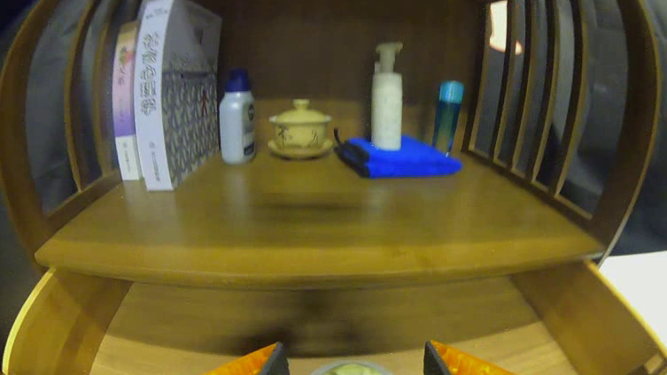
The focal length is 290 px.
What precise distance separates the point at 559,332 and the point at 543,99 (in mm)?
323

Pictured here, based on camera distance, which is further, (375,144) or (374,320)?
(375,144)

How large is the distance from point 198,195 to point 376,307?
0.219 meters

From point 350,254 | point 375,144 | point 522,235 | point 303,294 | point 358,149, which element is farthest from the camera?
point 375,144

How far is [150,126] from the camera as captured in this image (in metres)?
0.240

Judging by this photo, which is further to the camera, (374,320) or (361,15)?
(361,15)

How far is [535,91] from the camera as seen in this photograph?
1.012ft

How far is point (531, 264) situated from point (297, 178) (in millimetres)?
245

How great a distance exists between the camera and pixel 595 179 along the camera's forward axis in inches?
27.68

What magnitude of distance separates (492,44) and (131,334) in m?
0.681

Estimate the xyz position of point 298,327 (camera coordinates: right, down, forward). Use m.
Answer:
(-0.035, 0.148, 0.239)

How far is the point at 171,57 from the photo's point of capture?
0.232 m

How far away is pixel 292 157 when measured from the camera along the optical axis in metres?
0.371

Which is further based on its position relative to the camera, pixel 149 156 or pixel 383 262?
pixel 149 156

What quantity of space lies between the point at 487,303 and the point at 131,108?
482mm

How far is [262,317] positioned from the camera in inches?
9.76

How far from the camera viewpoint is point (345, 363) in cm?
20.0

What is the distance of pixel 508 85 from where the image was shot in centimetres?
35.9

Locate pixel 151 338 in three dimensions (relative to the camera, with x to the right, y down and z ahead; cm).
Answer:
(-18.3, 15.7, 20.3)

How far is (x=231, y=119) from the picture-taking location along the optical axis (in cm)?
31.9

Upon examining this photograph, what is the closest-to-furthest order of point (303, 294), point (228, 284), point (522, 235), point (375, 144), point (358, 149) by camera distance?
point (228, 284)
point (522, 235)
point (303, 294)
point (358, 149)
point (375, 144)

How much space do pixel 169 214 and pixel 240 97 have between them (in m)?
0.176

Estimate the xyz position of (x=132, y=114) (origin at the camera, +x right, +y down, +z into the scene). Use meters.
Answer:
(-0.232, -0.106, 0.266)
